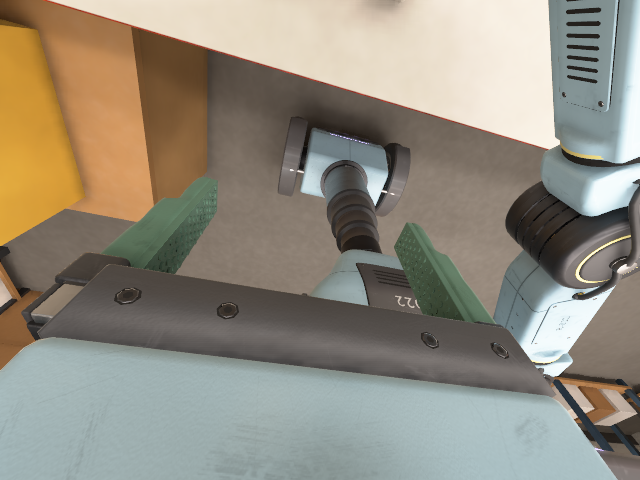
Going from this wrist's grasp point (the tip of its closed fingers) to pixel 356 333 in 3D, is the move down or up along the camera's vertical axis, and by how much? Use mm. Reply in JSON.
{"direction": "down", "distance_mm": 36}

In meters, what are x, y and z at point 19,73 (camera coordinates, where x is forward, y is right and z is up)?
(0.592, -0.697, 0.386)

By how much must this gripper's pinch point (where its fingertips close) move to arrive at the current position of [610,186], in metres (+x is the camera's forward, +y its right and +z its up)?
(0.048, 0.231, 0.028)

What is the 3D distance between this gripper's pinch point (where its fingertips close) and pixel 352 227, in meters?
0.55

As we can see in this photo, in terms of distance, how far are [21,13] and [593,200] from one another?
1115 millimetres

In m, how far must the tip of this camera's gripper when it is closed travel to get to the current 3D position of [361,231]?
0.54

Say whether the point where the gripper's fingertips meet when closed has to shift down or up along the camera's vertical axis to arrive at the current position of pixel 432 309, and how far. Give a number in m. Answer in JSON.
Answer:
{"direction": "down", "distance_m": 0.045}

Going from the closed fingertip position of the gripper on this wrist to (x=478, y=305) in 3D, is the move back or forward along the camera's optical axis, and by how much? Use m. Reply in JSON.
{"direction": "back", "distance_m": 0.049}

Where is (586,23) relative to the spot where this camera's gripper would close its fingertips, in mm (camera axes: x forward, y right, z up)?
(2, 165, 117)

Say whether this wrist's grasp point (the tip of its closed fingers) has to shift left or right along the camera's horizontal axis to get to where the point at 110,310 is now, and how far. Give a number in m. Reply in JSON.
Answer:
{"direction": "left", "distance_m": 0.038}

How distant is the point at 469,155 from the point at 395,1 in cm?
121.4

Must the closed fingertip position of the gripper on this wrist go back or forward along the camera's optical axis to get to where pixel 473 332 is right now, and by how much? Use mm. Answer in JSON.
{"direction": "back", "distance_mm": 80}

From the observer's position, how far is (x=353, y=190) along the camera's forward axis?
813 mm

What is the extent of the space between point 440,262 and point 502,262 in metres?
2.11

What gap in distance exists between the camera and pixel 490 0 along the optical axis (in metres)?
0.40

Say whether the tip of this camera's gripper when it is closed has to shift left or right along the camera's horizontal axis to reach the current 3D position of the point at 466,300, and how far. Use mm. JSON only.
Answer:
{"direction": "right", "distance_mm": 63}

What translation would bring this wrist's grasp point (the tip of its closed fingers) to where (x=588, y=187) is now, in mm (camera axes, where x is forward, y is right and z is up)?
(51, 218, 28)

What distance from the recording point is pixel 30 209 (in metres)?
0.68

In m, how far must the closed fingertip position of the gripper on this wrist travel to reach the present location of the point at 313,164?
0.92

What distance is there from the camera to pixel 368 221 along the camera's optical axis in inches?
28.05
